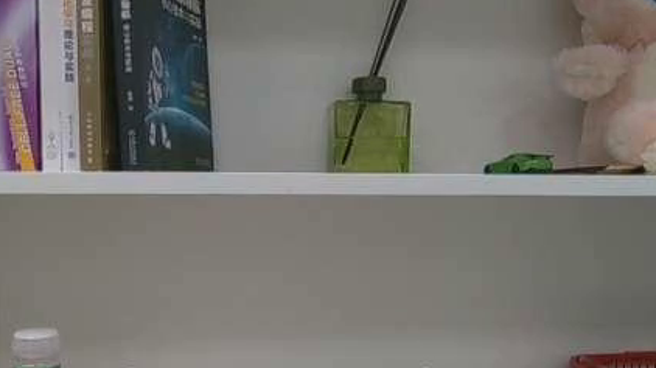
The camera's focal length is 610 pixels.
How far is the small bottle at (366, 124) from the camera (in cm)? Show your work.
Real size ≈ 9.3 cm
Edges: (331, 124), (411, 124)
Apparent size = 411 − 331 = 80 px
Distance from the camera = focal length × real size / apparent size = 610 × 9.3 / 80 = 70.9 cm
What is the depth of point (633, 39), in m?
0.684
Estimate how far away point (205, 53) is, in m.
0.712
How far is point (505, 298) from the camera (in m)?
0.791
